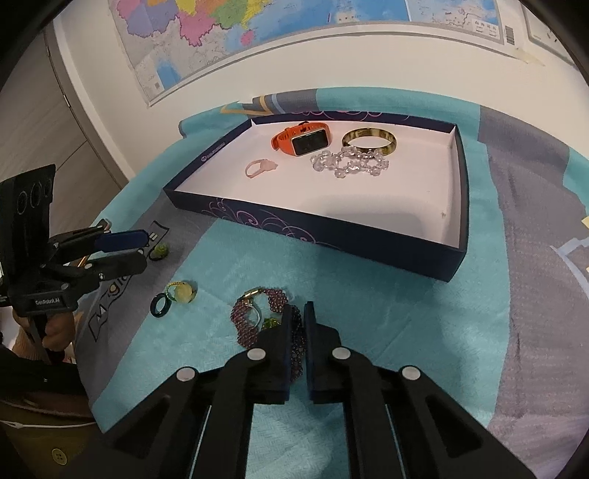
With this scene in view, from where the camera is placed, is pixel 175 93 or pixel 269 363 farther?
pixel 175 93

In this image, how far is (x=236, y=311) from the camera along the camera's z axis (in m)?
0.143

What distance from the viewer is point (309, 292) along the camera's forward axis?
13.9 centimetres

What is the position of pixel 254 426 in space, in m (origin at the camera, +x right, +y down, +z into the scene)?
(-0.022, 0.093, 0.095)

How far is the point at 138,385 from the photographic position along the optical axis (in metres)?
0.122

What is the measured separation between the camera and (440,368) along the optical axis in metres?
0.089

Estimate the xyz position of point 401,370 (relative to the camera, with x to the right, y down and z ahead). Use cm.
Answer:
(3.7, 4.1, 6.6)

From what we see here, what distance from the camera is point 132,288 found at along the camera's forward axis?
0.617 feet

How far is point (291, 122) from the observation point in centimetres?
28.3

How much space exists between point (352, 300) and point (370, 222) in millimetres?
63

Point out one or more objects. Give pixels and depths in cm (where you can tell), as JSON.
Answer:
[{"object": "dark blue tray", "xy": [331, 228], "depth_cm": 13.5}, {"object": "gold bangle", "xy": [369, 142]}, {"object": "purple bead bracelet", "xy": [257, 320]}, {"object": "orange watch", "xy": [300, 140], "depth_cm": 22.6}, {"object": "clear bead bracelet", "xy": [350, 165]}, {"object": "pink ring", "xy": [259, 169]}]

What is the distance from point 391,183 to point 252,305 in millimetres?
150

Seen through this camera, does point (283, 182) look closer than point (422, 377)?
No

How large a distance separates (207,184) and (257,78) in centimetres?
26.2

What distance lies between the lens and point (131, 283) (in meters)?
0.193

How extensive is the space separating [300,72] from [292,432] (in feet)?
1.467

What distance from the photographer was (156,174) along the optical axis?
37.1 centimetres

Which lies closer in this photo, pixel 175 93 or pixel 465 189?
pixel 465 189
